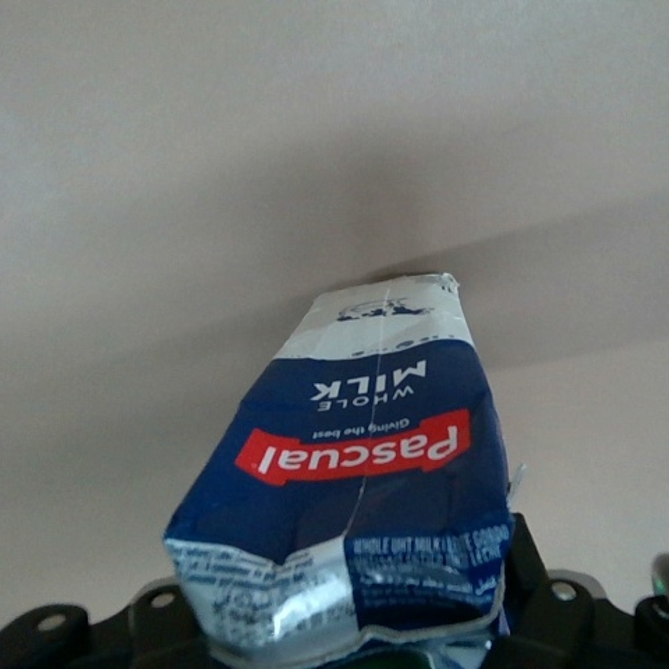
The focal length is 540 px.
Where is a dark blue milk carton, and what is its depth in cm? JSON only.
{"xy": [344, 521], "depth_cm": 10.5}
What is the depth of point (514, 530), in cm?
14.2
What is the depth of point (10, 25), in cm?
25.7
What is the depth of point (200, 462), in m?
0.37
